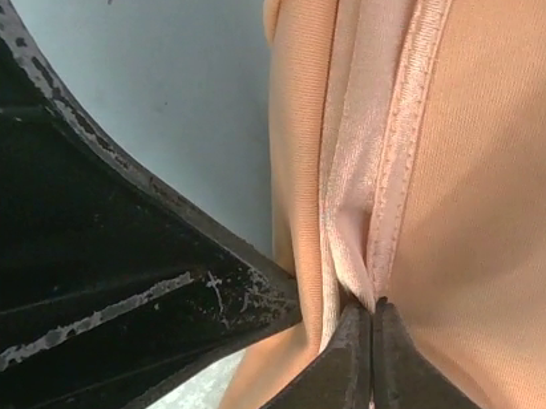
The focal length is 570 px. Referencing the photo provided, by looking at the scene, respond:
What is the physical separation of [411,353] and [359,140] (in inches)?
2.06

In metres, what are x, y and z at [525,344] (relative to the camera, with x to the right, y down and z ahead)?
(0.063, 0.035, 0.133)

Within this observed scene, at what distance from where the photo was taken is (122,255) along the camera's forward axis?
11.8 centimetres

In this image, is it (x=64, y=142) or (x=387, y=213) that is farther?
(x=387, y=213)

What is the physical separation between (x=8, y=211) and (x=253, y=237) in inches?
2.88

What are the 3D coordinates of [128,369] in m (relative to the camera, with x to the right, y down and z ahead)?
(-0.030, 0.035, 0.125)

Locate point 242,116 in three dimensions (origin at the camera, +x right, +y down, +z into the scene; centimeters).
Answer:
(-0.7, -2.3, 15.6)

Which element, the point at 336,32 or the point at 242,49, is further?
the point at 242,49

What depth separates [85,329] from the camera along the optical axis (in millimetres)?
115

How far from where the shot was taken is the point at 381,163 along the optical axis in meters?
0.13

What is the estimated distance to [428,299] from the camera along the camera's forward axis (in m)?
0.14

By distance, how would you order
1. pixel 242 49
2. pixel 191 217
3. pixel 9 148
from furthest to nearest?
pixel 242 49, pixel 191 217, pixel 9 148

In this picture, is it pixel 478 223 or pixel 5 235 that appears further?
pixel 478 223

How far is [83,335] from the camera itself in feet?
0.38

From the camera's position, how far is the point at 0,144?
97 mm

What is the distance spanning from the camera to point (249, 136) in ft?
0.51

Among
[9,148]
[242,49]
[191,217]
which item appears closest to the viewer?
[9,148]

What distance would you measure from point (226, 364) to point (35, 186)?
95 mm

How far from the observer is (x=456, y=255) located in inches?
5.24

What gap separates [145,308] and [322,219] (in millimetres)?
44

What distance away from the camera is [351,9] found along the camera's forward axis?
129 mm

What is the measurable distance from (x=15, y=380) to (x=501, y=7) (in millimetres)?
120
